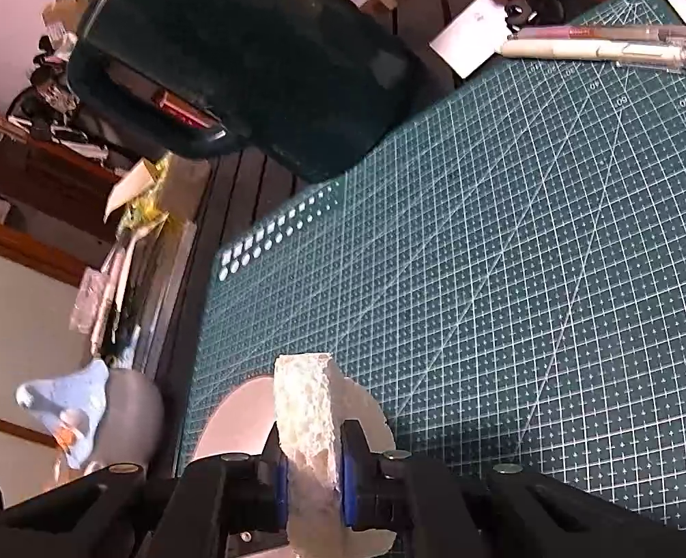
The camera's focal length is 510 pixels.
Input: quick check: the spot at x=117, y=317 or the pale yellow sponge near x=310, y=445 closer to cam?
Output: the pale yellow sponge near x=310, y=445
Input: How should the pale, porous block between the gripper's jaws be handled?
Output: Gently, without squeezing it hard
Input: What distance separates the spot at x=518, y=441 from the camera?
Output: roughly 19.4 cm
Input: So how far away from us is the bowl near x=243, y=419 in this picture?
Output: roughly 23.5 cm
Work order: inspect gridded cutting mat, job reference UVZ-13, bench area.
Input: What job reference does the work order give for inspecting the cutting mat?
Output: The job reference is UVZ-13.
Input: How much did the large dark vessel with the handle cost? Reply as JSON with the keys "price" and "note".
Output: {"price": null, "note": "The price can't be told from the photo."}
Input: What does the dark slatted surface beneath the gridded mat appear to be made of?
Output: Probably wood
